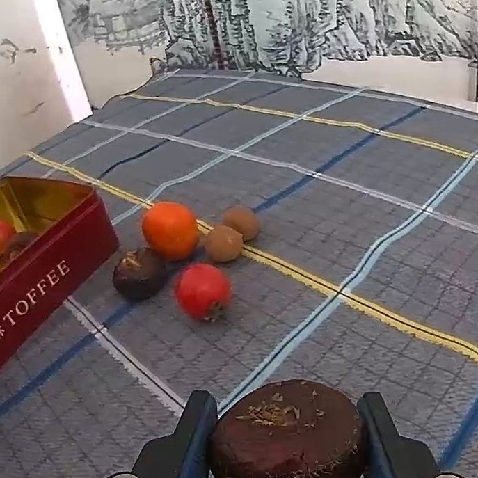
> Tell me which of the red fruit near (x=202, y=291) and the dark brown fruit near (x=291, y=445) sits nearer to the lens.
The dark brown fruit.
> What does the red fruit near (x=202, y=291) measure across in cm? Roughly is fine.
About 3 cm.
